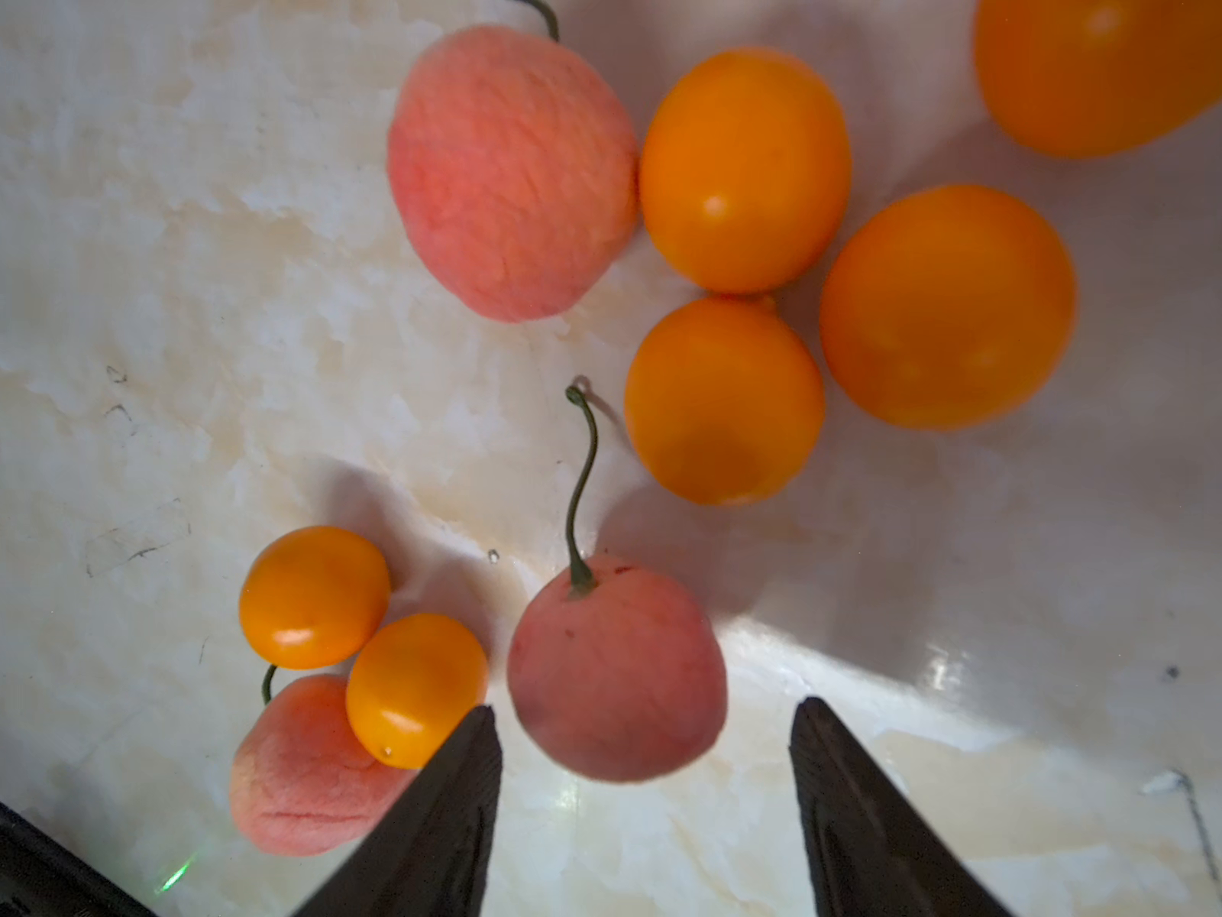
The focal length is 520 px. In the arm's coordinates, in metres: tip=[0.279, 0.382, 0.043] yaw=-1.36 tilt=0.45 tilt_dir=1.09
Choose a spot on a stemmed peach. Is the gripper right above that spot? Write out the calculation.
Stemmed peach: pixel (617, 667)
Where the gripper would land: (641, 730)
Offset right in the image ≈ 0.000 m
Offset up in the image ≈ 0.017 m
Image right, in the arm's axes = (cos(yaw), sin(yaw)) = (cos(-1.36), sin(-1.36)) = (0.209, -0.978)
Image up, in the arm's axes = (-sin(yaw), cos(yaw)) = (0.978, 0.209)
Move = offset right * image right + offset up * image up = 0.000 * (0.209, -0.978) + 0.017 * (0.978, 0.209) = (0.017, 0.004) m
New position = tip + move = (0.279, 0.382) + (0.017, 0.004) = (0.296, 0.386) m
Length of the move = sqrt(0.017^2 + 0.004^2) = 0.017 m
Lined up (within 0.02 m)? 0.017 < 0.02, so yes
